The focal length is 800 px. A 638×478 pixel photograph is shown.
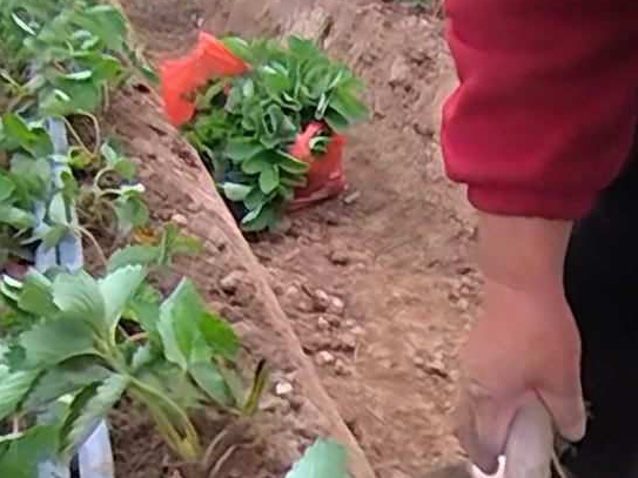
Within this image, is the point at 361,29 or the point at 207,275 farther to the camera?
the point at 361,29

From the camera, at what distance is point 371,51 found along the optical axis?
1.58m

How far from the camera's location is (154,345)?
0.49 meters

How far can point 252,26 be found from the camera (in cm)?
222.5

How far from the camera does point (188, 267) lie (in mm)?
843

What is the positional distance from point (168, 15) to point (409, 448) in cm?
209.8

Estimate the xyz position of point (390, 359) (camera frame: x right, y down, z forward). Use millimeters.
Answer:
(89, 151, 1002)

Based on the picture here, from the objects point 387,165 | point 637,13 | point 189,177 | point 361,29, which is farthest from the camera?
point 361,29

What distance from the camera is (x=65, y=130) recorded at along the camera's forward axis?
3.343ft

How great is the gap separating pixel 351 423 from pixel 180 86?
699 mm

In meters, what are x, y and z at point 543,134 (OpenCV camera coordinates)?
(0.121, -0.056, 0.432)

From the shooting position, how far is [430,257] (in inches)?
46.88

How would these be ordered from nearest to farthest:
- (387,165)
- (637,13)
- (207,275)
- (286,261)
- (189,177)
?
1. (637,13)
2. (207,275)
3. (189,177)
4. (286,261)
5. (387,165)

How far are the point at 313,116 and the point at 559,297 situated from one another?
0.81 metres

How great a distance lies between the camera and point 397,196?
1344mm

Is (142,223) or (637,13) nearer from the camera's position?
(637,13)

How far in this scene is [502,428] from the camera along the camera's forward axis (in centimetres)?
49.8

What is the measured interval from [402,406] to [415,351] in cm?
11.0

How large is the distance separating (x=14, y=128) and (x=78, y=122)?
148 mm

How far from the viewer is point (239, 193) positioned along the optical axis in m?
1.22

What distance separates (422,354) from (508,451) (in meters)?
0.52

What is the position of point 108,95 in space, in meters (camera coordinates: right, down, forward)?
(-0.304, -0.207, 1.160)
